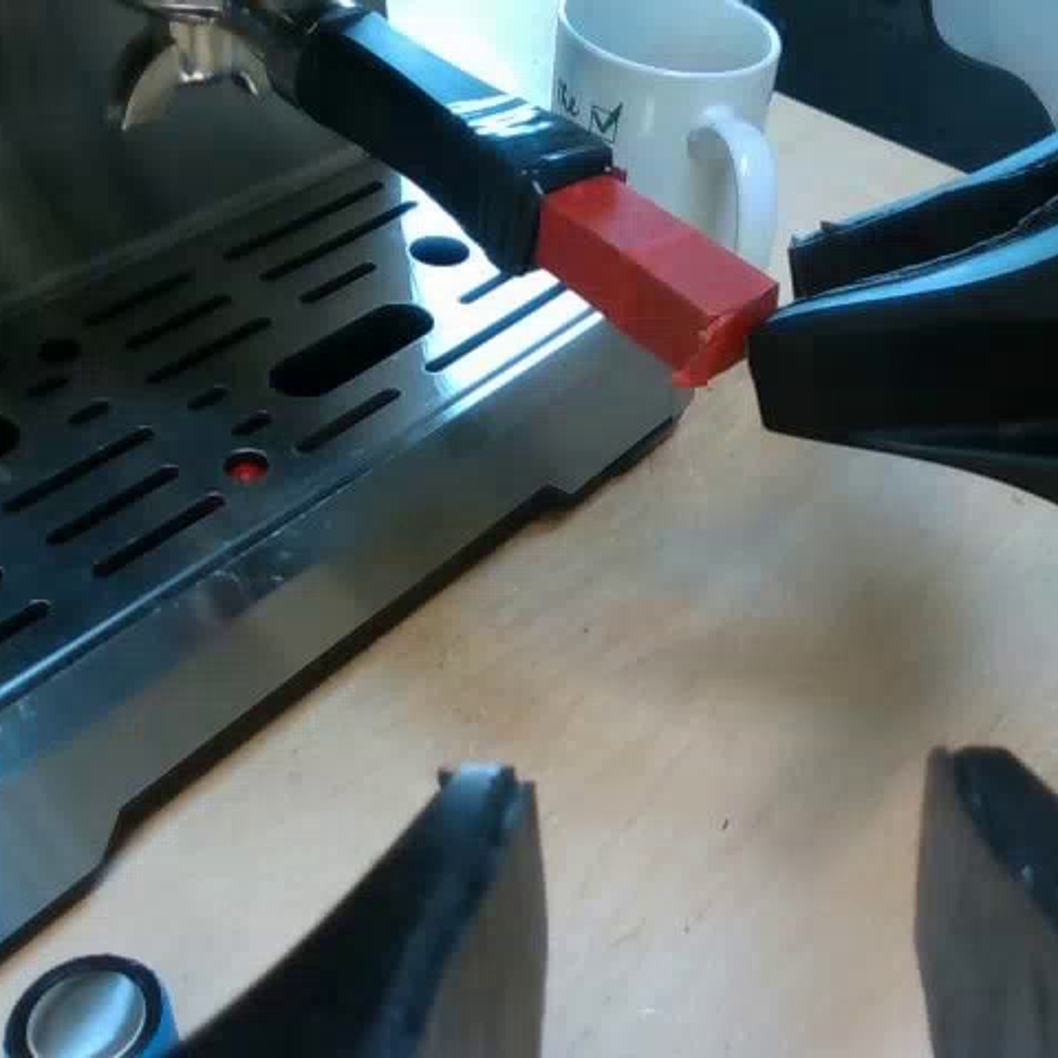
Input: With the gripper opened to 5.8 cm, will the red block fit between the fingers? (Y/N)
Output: Y
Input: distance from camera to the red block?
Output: approximately 25.0 cm
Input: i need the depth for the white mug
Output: approximately 45.8 cm
